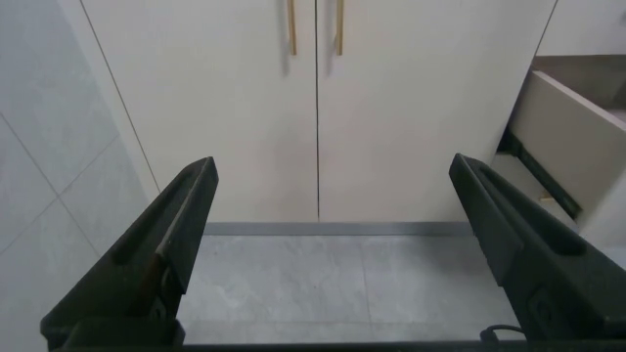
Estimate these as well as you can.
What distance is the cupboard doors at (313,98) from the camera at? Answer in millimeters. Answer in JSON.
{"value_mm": 641}
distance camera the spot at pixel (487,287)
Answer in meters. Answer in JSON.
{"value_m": 0.82}
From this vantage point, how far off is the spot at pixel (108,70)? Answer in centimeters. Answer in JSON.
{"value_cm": 61}
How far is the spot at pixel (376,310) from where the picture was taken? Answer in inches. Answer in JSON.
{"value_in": 31}
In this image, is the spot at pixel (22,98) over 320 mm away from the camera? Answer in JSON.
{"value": true}
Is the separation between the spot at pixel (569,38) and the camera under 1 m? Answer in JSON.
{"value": true}
